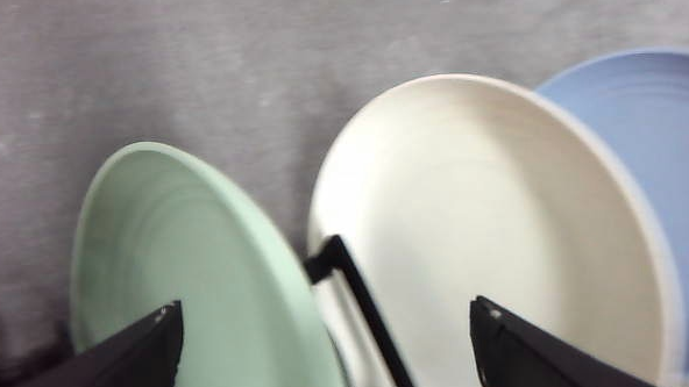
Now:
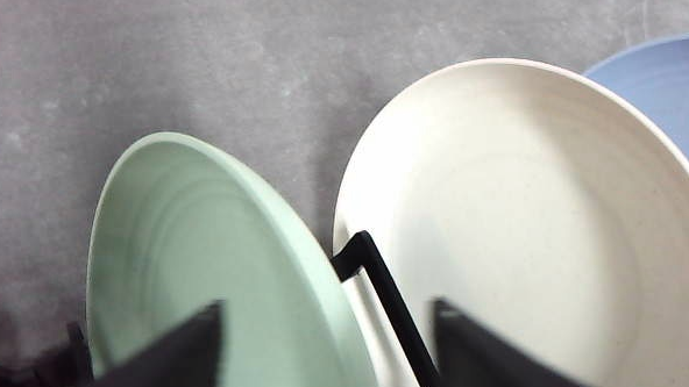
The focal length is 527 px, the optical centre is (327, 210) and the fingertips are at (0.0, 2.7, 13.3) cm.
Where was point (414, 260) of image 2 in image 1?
[387, 261]
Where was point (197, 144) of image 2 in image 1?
[176, 153]
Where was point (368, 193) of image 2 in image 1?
[340, 198]
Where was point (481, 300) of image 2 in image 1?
[448, 297]
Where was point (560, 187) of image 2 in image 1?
[515, 192]
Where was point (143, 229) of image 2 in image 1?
[126, 234]
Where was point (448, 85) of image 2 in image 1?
[411, 98]
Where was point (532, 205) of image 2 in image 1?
[491, 208]
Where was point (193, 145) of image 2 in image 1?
[173, 154]
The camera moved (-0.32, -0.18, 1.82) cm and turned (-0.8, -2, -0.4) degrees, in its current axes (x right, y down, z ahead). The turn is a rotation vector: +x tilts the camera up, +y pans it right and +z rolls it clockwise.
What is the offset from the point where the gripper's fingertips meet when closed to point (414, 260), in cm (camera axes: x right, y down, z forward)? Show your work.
In image 1: (387, 261)
Lens distortion: small
Without the rotation = (387, 261) rotated by (0.8, 2, 0.4) degrees = (405, 254)
Parallax in x = 405 − 414 = -9 px, too small to triangulate
Depth ≈ 29.5 cm
Right of the camera = (x − centre x) × depth / focal length = (414 − 327) × 29.5 / 527 = 4.9 cm
Down from the camera = (y − centre y) × depth / focal length = (260 − 210) × 29.5 / 527 = 2.8 cm
From the fingertips = (right, down, depth) − fingertips = (4.9, 2.8, 29.5) − (0.0, 2.7, 13.3) = (4.9, 0.1, 16.2) cm
Between the fingers? no
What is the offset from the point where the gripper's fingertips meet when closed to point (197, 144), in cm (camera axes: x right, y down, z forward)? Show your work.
In image 1: (176, 153)
Lens distortion: small
Without the rotation = (176, 153) rotated by (0.8, 2, 0.4) degrees = (196, 145)
Parallax in x = 196 − 197 = -1 px, too small to triangulate
Depth ≈ 17.5 cm
Right of the camera = (x − centre x) × depth / focal length = (197 − 327) × 17.5 / 527 = -4.3 cm
Down from the camera = (y − centre y) × depth / focal length = (144 − 210) × 17.5 / 527 = -2.2 cm
From the fingertips = (right, down, depth) − fingertips = (-4.3, -2.2, 17.5) − (0.0, 2.7, 13.3) = (-4.3, -4.9, 4.2) cm
Between the fingers? no
